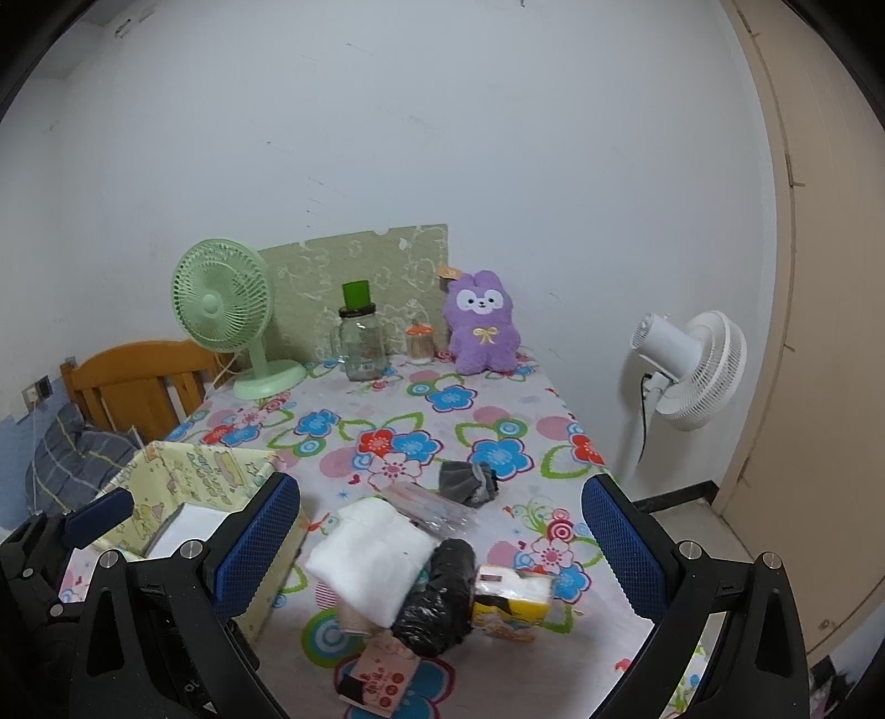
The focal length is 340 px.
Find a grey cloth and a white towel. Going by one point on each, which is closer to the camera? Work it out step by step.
Grey cloth: pixel (465, 483), depth ≈ 32.4 cm
White towel: pixel (373, 557), depth ≈ 21.5 cm
Comparison: 21.5 < 32.4
Closer: white towel
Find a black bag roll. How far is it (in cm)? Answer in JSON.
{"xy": [431, 623], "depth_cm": 18.5}
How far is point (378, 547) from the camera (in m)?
0.225
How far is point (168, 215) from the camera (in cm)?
60.3
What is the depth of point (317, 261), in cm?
69.5
